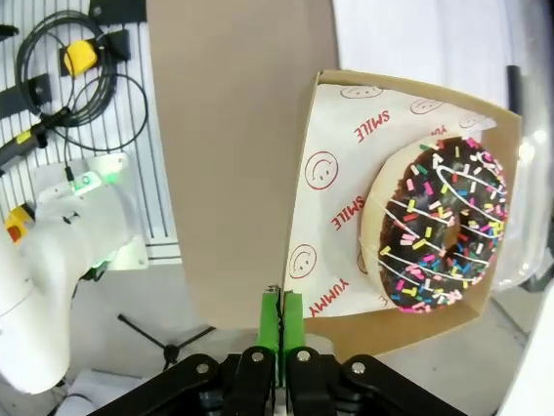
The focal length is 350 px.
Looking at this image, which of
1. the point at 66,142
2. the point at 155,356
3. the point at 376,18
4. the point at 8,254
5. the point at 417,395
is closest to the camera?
the point at 417,395

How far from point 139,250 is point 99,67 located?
368mm

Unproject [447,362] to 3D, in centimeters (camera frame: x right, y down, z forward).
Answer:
(97.3, 86.8, 172.2)

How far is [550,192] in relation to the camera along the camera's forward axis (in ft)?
1.078

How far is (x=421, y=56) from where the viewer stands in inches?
17.18

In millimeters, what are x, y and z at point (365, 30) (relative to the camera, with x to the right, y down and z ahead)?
(120, -237, 426)

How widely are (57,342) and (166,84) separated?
37.3 cm

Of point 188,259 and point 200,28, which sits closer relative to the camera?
point 200,28

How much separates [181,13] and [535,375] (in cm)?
110.1

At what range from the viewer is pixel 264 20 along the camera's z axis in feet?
1.413

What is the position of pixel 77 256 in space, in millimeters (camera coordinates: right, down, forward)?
(-293, 70, 462)

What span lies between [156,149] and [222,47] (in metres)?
0.259

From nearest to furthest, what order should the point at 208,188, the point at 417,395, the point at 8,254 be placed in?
the point at 417,395 → the point at 8,254 → the point at 208,188

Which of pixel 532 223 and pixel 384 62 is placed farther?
pixel 384 62

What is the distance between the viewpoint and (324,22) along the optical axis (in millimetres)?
432

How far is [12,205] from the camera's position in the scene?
632 mm

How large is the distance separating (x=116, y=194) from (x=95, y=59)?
26.0cm

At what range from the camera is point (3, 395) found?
1.839m

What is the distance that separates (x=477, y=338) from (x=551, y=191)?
68.32 inches

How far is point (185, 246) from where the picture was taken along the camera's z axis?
1.732 ft

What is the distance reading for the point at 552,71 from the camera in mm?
276

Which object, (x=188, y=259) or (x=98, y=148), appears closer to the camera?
(x=188, y=259)

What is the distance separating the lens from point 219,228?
1.707 feet
